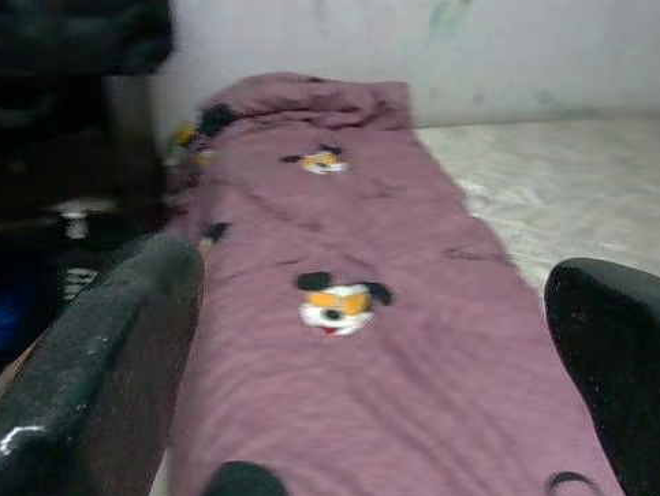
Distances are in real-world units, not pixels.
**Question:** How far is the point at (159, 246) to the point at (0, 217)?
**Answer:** approx. 1.02 m

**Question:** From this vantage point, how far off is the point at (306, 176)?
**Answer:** approx. 1.06 m

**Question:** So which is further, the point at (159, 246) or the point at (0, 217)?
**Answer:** the point at (0, 217)

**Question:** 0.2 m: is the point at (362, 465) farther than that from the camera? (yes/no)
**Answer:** yes

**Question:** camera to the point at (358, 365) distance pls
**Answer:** approx. 0.63 m

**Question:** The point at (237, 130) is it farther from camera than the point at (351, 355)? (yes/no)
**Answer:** yes

